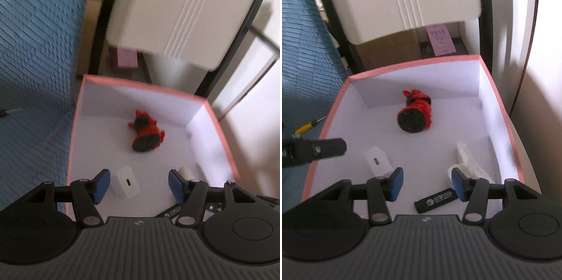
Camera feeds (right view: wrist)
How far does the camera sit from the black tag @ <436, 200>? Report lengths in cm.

25.5cm

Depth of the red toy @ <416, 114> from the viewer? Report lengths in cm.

30.4cm

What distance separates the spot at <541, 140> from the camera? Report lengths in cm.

30.1cm

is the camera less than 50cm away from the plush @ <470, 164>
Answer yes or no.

yes

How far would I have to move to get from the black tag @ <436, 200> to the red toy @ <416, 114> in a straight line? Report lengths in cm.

16.4cm

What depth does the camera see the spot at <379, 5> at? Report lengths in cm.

22.3cm

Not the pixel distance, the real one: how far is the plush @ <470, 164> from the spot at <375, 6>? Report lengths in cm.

35.0cm

